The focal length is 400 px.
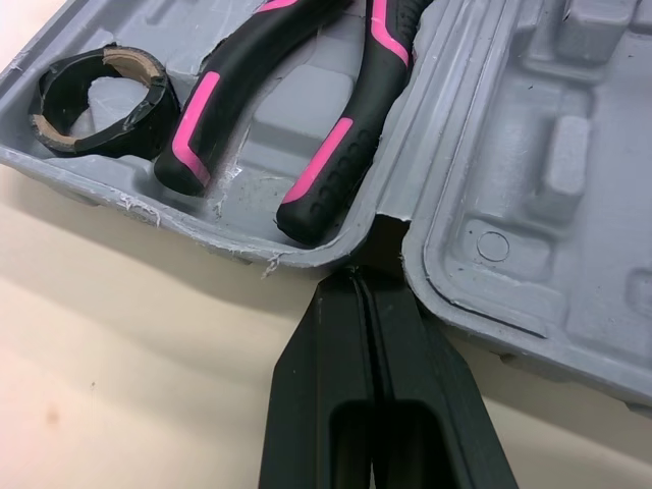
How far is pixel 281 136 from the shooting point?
108mm

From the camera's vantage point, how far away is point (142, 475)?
8.9 cm

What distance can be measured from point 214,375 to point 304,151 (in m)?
0.06

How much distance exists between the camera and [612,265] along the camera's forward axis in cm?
8.6

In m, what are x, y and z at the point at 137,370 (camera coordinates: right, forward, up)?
(-0.048, 0.100, -0.032)

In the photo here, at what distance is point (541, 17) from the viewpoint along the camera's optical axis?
0.366ft

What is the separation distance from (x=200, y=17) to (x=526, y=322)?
0.14 metres

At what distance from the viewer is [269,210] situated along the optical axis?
0.10 meters

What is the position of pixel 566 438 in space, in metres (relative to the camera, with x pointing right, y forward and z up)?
(0.050, 0.081, -0.040)

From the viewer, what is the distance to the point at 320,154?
9.6 centimetres

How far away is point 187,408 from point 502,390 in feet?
0.23

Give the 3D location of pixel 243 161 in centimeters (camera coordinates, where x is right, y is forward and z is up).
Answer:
(-2.2, 10.9, 2.3)

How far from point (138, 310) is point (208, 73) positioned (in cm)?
6.6

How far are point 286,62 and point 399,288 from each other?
0.08 metres

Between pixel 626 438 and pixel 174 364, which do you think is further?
pixel 174 364

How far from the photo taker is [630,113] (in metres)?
0.10

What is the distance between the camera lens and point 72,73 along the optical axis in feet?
0.37

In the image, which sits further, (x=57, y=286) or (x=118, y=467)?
(x=57, y=286)

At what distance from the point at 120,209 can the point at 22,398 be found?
54mm

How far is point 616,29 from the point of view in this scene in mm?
107

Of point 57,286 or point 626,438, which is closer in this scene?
point 626,438
